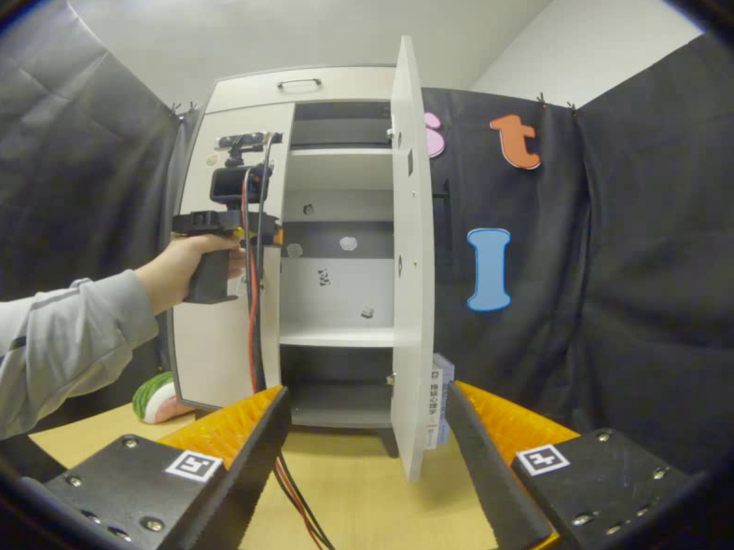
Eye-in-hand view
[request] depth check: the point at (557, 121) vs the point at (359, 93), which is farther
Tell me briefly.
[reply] Probably the point at (557, 121).
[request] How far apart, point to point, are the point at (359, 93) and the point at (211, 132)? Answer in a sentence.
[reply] I get 15.1 inches.
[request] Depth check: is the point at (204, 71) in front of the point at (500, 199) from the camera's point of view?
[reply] nope
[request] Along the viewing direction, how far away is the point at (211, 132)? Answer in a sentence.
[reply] Its depth is about 23.1 inches.
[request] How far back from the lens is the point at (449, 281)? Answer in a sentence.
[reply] I'd estimate 38.1 inches.
